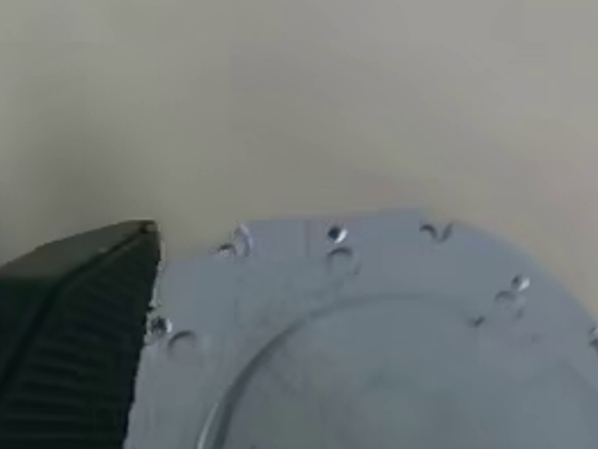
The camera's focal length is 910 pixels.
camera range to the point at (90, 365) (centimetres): 8
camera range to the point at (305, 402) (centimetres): 11
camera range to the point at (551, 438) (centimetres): 13
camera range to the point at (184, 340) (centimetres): 11
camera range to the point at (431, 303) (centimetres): 12
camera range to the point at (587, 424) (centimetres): 13
